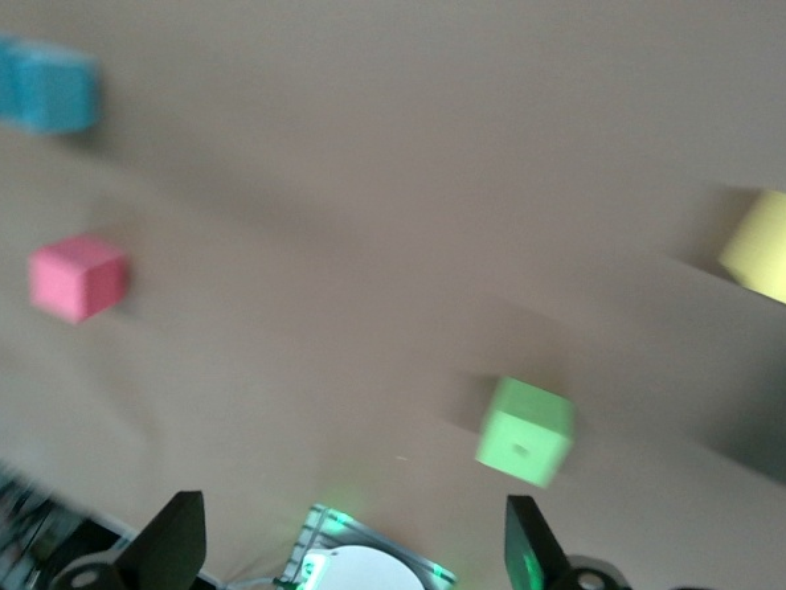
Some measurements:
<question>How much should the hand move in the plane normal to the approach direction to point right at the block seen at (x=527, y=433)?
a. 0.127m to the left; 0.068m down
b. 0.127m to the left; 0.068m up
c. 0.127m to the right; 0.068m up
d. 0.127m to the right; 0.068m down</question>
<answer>d.</answer>
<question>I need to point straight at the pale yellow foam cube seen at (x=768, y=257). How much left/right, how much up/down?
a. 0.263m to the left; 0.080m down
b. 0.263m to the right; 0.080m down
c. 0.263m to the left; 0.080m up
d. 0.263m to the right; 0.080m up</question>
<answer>d.</answer>
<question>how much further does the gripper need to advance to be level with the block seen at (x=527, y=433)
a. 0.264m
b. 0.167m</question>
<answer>a.</answer>
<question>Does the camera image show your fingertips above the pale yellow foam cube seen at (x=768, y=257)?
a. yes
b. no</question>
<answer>b.</answer>
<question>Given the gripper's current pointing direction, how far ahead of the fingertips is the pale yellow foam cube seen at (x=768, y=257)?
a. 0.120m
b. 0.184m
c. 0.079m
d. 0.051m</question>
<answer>b.</answer>
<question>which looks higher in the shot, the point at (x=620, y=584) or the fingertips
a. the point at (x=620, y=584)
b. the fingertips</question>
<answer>b.</answer>
